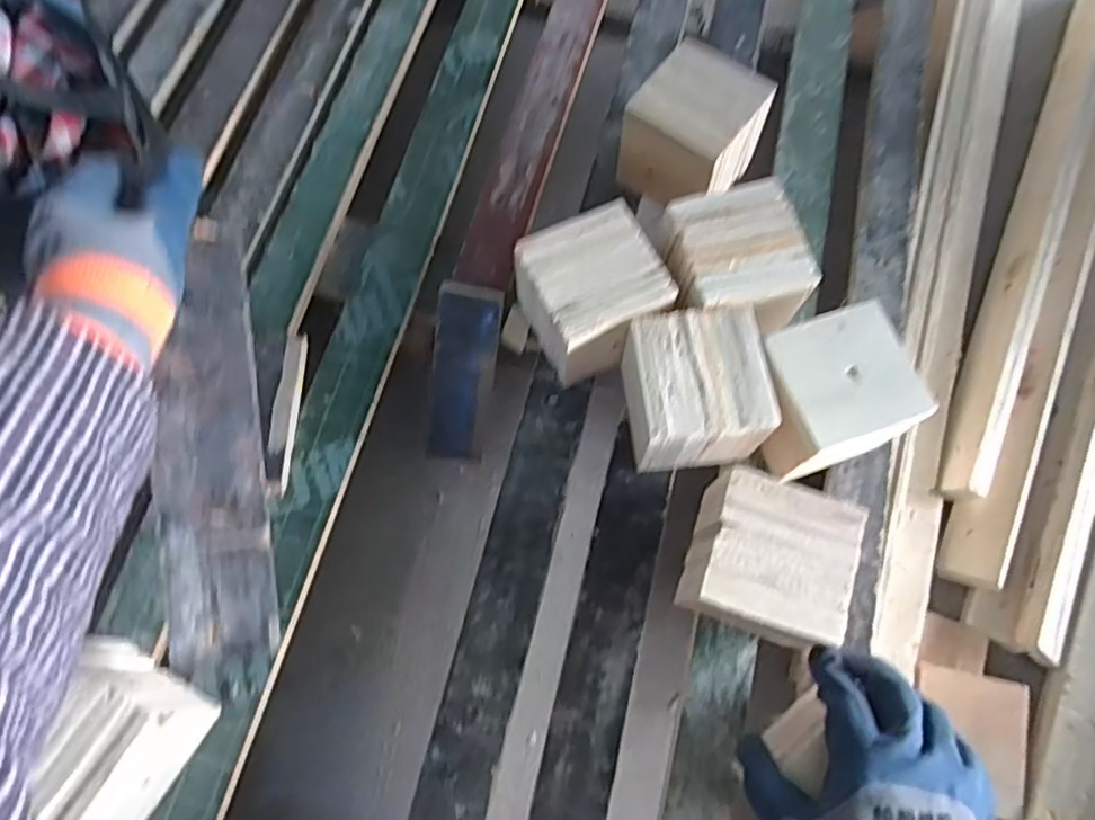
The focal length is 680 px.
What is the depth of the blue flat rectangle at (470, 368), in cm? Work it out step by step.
Edges: (473, 286), (452, 458)
Real size ≈ 15.8 cm
Size in the image = √((473 − 452)² + (458 − 286)²) = 173 px
Depth = focal length × real size / size in the image = 680 × 15.8 / 173 = 62.1 cm
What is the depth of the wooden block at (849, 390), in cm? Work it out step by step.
Edges: (763, 459), (932, 393)
Real size ≈ 13.7 cm
Size in the image = √((932 − 763)² + (459 − 393)²) = 181 px
Depth = focal length × real size / size in the image = 680 × 13.7 / 181 = 51.5 cm
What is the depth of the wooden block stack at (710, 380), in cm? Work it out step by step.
Edges: (700, 309), (700, 467)
Real size ≈ 12.2 cm
Size in the image = 467 − 309 = 158 px
Depth = focal length × real size / size in the image = 680 × 12.2 / 158 = 52.5 cm
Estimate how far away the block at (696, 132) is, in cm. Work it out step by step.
Edges: (720, 51), (660, 203)
Real size ≈ 14.4 cm
Size in the image = √((720 − 660)² + (203 − 51)²) = 163 px
Depth = focal length × real size / size in the image = 680 × 14.4 / 163 = 60.1 cm
